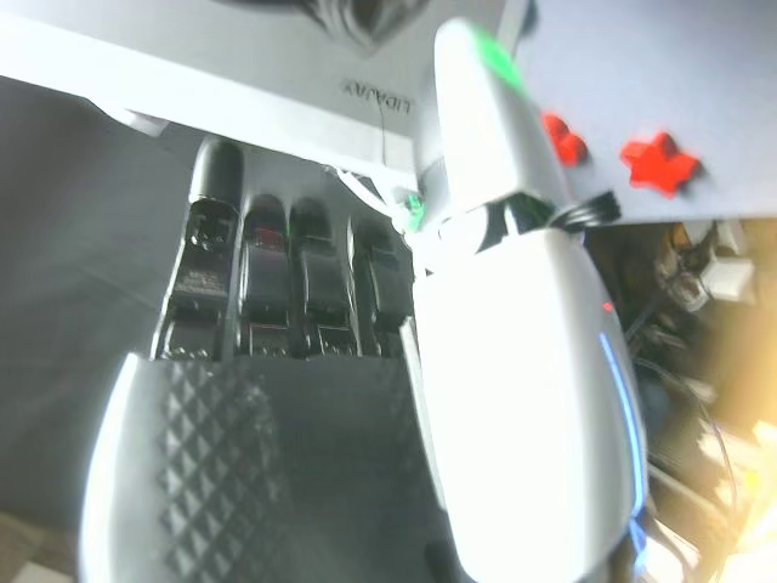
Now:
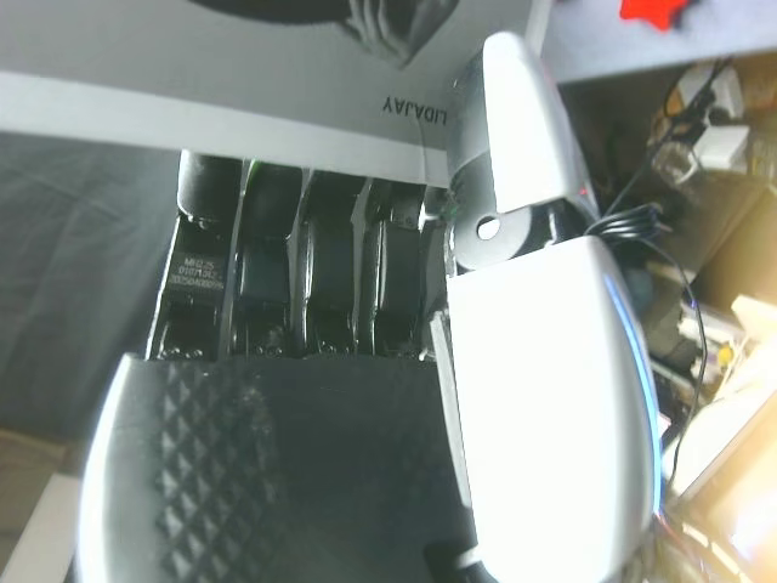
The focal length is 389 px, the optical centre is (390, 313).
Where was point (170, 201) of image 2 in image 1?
hidden
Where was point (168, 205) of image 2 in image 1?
hidden
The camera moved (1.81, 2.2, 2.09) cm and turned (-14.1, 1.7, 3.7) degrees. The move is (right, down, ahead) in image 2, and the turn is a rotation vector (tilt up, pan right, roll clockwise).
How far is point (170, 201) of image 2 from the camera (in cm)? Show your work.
In image 1: hidden, so can't triangulate
Depth by eye ≈ 64.1 cm
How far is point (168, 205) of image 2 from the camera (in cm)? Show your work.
In image 1: hidden, so can't triangulate
Depth by eye ≈ 64.2 cm
